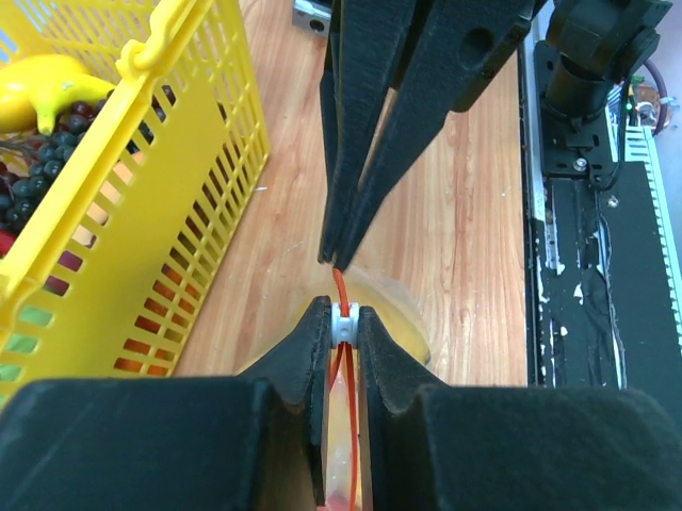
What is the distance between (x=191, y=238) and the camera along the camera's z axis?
1.183ft

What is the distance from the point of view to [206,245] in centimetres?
39.9

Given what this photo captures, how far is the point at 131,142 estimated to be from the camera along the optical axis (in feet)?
0.854

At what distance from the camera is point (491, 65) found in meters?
0.144

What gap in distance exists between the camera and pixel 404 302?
1.332 feet

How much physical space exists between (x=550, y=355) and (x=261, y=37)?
1.785ft

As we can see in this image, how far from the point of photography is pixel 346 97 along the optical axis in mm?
116

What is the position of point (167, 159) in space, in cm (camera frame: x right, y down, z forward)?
(-12.9, -7.2, 29.7)

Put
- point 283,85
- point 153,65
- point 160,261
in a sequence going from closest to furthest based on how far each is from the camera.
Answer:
point 153,65
point 160,261
point 283,85

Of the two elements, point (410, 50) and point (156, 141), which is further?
point (156, 141)

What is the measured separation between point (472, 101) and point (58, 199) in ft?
0.667

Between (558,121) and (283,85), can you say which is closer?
(558,121)

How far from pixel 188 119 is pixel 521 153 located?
0.356 m

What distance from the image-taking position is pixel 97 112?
1.335ft

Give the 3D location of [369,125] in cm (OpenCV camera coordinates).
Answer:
(0.6, -3.8, 11.9)

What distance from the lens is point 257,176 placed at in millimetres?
468

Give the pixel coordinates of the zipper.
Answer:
(338,287)

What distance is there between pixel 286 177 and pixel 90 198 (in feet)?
0.910
